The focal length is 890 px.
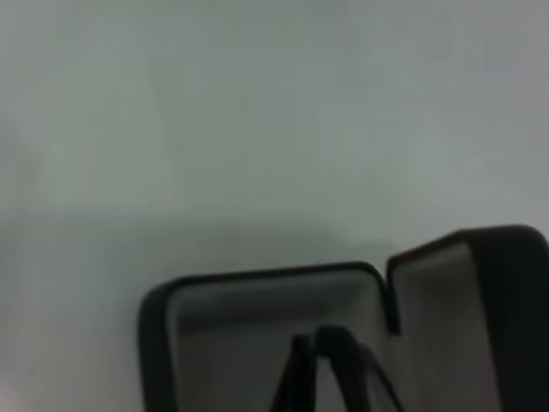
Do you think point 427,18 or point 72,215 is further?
point 427,18

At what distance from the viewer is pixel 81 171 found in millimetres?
236

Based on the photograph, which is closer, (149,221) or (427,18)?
(149,221)

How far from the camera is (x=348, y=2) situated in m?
0.298

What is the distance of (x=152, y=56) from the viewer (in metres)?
0.254

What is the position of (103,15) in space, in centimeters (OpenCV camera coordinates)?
(-4.8, -5.4, 24.7)

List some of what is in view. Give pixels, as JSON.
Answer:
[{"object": "black glasses case", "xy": [512, 384]}]

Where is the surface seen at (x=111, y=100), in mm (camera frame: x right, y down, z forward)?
(-45, -29, 244)

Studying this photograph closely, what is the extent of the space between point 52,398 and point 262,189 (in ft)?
0.285

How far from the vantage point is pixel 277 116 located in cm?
27.4

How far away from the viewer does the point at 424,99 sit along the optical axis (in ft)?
1.021

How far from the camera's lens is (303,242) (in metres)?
0.271

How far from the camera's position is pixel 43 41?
9.28 inches

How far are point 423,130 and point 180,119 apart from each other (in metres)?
0.094

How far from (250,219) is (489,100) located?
0.384ft

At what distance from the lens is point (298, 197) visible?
10.75 inches

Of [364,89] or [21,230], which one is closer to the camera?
[21,230]
